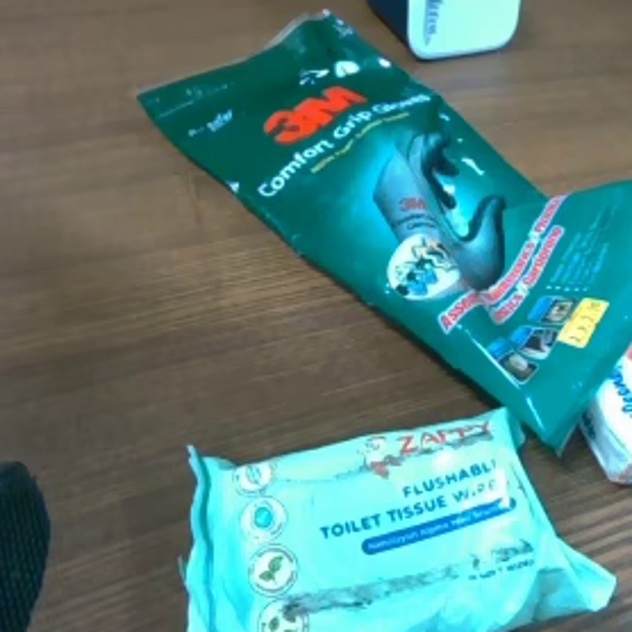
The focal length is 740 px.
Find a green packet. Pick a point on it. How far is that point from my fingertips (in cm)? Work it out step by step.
Where the fingertips would meet: at (421, 501), depth ~ 9.5 cm
Green packet: at (378, 542), depth ~ 22.3 cm
Forward = object depth - fingertip depth = 22.3 - 9.5 = 12.8 cm
Right of the fingertips ~ -1.4 cm
Down from the fingertips ~ 5.8 cm
Total distance = sqrt(forward**2 + right**2 + down**2) = sqrt(12.8**2 + (-1.4)**2 + 5.8**2) = 14.1 cm
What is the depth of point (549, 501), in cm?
27.2
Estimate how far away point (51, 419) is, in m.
0.27
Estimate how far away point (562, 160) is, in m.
0.44
